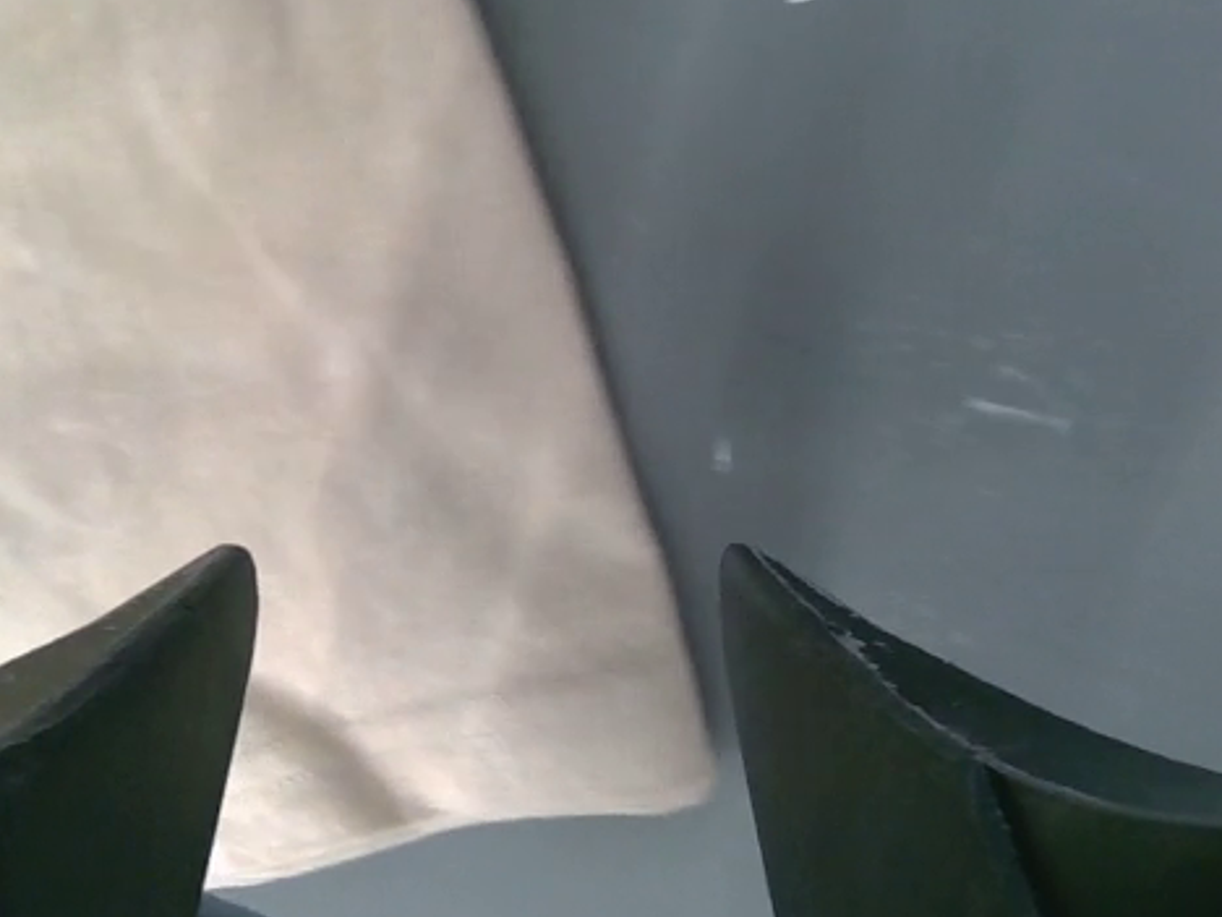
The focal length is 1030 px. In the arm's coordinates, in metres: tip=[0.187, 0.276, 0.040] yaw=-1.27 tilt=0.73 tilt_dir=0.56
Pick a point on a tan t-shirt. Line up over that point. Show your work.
Tan t-shirt: at (69, 288)
Going straight down, the gripper lands at: (524, 516)
Offset right in the picture ≈ -0.085 m
Offset up in the picture ≈ 0.038 m
Picture right, in the arm's axes = (cos(yaw), sin(yaw)) = (cos(-1.27), sin(-1.27)) = (0.296, -0.955)
Picture up, in the arm's axes = (-sin(yaw), cos(yaw)) = (0.955, 0.296)
Move = offset right · picture right + offset up · picture up = -0.085 · (0.296, -0.955) + 0.038 · (0.955, 0.296) = (0.011, 0.092) m
Target = tip + move = (0.187, 0.276) + (0.011, 0.092) = (0.198, 0.368) m
Distance to move = √(0.011² + 0.092²) = 0.093 m
Lined up already (within 0.02 m)? 0.093 ≥ 0.02, so no
